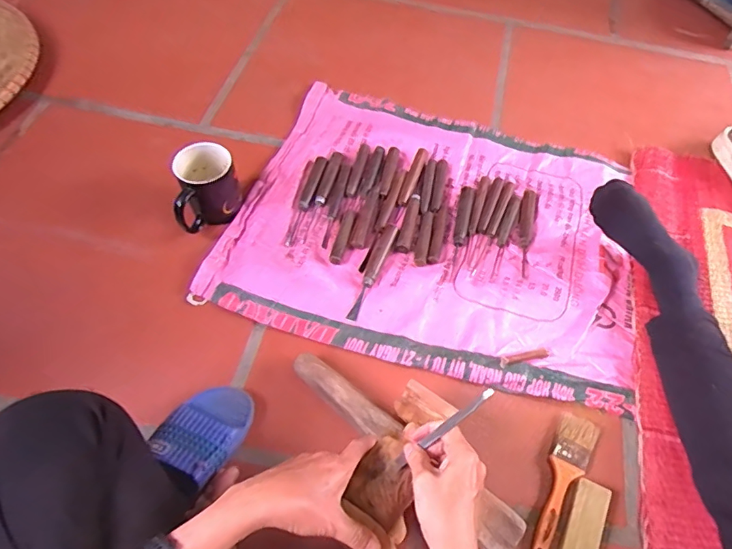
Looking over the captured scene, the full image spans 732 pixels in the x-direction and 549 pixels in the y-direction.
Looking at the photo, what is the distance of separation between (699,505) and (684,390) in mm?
138

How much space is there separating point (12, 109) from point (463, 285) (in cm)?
81.4

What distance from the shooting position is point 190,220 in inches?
29.51

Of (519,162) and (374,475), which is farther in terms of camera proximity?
(519,162)

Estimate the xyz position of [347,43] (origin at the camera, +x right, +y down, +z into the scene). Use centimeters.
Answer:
(-3.6, -48.9, 105.1)

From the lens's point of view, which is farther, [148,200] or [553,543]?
[148,200]

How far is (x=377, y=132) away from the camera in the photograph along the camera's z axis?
0.892 meters

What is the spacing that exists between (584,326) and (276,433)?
446 millimetres

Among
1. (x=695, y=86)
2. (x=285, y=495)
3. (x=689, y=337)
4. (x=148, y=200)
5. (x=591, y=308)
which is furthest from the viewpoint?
(x=695, y=86)

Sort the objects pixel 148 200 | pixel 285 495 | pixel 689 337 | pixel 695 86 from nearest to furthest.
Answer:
pixel 285 495
pixel 689 337
pixel 148 200
pixel 695 86

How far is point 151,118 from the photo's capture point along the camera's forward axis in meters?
0.899

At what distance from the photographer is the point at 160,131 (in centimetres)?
85.8

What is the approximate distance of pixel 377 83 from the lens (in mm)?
1057

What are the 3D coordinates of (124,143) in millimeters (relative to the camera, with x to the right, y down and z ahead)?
(-396, -216, 859)

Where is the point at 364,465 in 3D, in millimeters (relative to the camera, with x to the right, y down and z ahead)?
(-1, 204, 530)

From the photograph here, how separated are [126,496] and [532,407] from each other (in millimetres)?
460

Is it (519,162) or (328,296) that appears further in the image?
(519,162)

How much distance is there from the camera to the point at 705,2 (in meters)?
1.098

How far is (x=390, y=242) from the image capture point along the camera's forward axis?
2.496ft

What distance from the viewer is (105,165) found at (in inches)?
33.34

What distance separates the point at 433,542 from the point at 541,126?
0.765 meters

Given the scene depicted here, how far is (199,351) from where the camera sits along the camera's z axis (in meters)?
0.694

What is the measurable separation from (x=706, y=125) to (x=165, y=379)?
1059 millimetres
